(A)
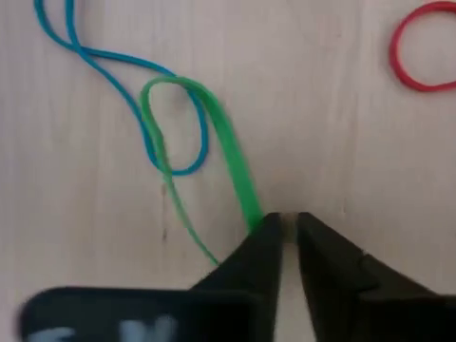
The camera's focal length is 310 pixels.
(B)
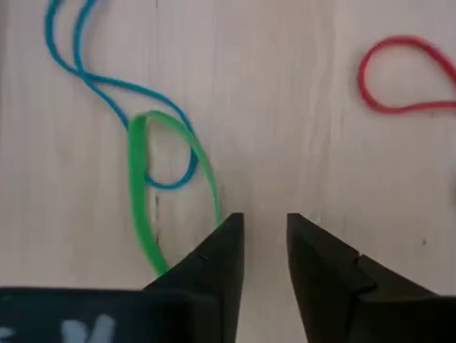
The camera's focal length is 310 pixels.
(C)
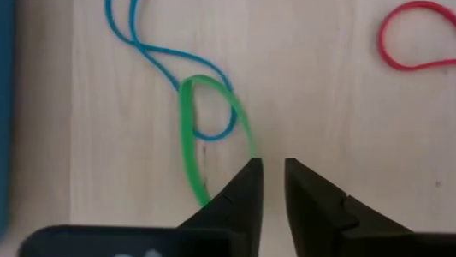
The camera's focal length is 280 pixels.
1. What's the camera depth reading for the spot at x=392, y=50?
roughly 11.5cm
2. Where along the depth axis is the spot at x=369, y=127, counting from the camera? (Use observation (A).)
roughly 8.1cm
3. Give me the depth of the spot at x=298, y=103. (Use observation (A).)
roughly 8.5cm
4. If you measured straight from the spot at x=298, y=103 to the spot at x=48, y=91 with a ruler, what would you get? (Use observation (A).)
roughly 7.5cm
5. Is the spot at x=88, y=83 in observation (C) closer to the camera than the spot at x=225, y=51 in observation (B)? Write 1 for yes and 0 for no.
0
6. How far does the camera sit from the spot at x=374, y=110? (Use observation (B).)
roughly 11.7cm
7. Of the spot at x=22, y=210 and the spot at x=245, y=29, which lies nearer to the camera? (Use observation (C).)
the spot at x=245, y=29
